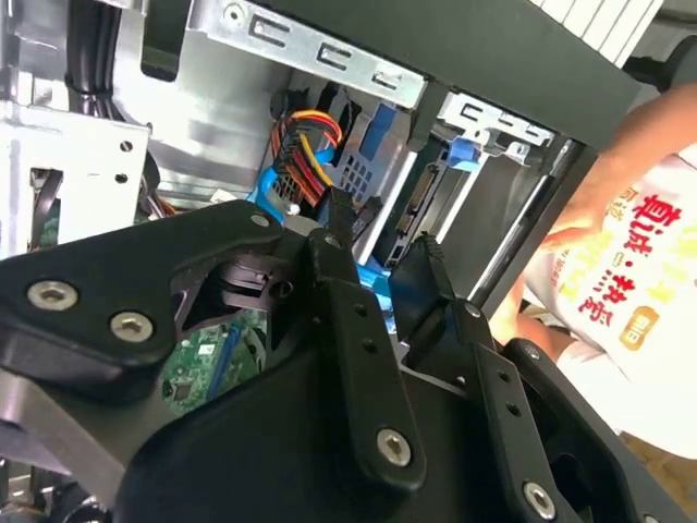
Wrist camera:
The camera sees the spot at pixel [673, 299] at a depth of 63.7cm.
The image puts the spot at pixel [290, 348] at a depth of 10.0cm.
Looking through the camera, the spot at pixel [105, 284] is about 6.9cm away.
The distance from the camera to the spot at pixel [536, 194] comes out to 23.5cm.
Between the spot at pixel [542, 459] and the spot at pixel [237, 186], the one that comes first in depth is the spot at pixel [542, 459].
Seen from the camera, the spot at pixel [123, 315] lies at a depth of 6.6cm.
